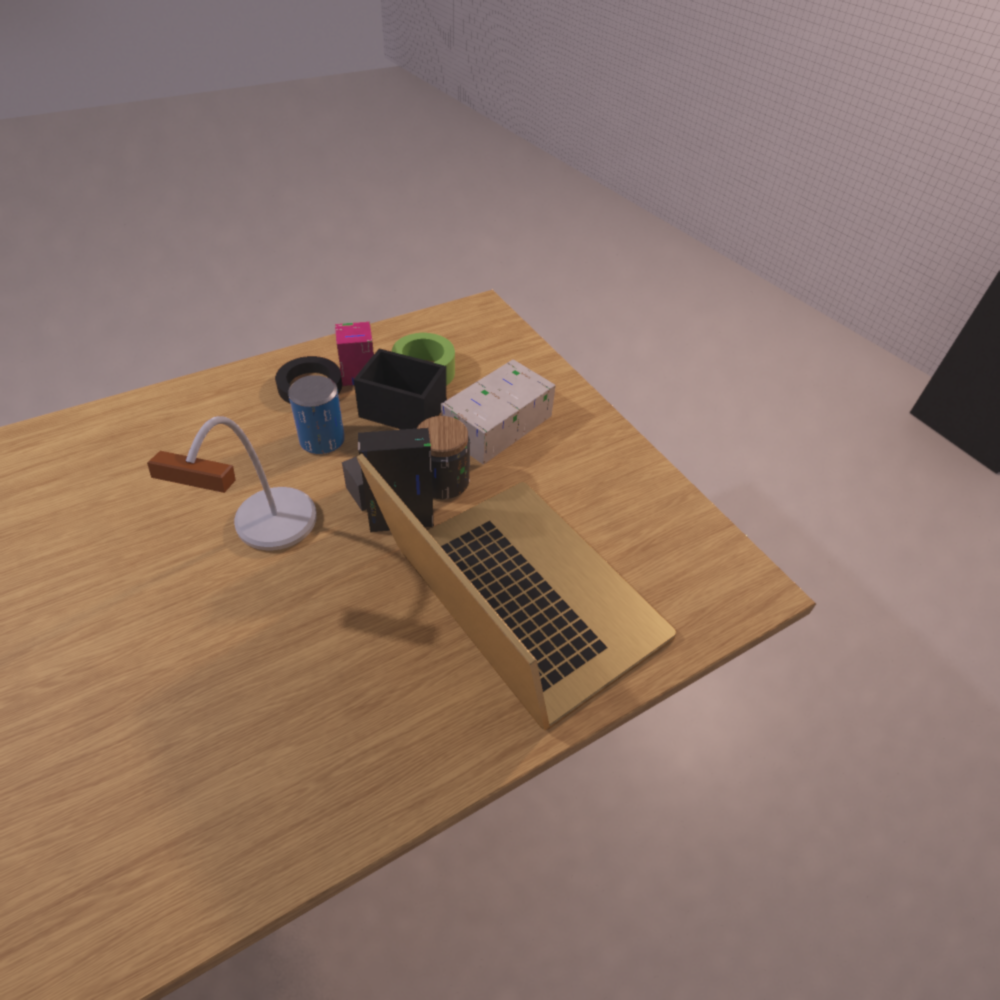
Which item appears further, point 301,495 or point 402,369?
point 402,369

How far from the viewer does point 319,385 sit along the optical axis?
1092mm

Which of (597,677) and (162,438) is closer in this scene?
(597,677)

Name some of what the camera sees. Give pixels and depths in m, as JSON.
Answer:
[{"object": "box", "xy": [501, 408], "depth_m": 1.136}]

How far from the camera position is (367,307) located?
3036 millimetres

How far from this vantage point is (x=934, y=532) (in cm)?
231.8

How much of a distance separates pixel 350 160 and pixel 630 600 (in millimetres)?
3833

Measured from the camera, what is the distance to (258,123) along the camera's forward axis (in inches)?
169.55

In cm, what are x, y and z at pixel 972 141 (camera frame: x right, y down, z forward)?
(164.1, -124.5, 243.7)

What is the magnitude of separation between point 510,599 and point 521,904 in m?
0.942

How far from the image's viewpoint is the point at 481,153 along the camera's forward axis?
416.5 centimetres

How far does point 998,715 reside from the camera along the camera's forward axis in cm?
188.8

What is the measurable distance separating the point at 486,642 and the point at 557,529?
274 millimetres

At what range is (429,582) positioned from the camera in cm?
94.9

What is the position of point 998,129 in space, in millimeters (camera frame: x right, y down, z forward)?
(1678, -1247, 2362)

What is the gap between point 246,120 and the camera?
4329 millimetres

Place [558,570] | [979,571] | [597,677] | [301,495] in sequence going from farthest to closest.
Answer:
[979,571] → [301,495] → [558,570] → [597,677]

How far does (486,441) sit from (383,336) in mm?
400
